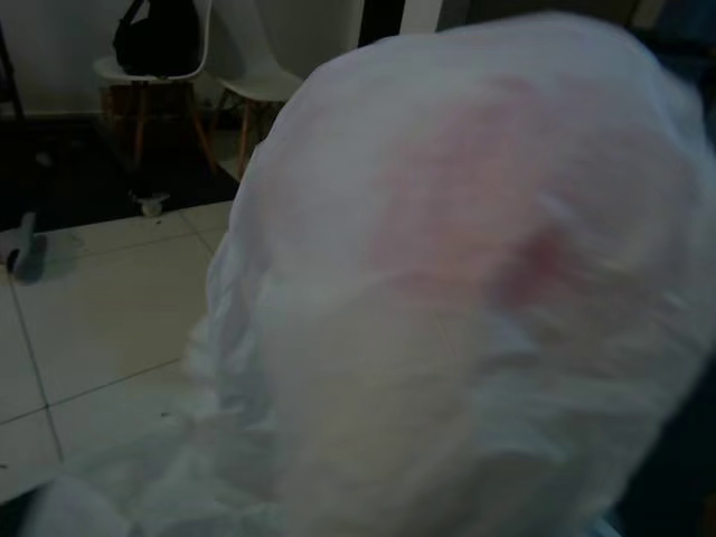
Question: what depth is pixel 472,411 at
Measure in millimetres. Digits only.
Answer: 104

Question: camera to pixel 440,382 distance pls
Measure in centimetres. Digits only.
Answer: 10.7

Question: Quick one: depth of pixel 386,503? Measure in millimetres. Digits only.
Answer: 105

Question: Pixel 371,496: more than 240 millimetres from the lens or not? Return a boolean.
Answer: False

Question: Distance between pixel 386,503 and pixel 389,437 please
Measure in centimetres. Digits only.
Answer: 1.5

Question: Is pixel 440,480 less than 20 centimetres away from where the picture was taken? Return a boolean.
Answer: True

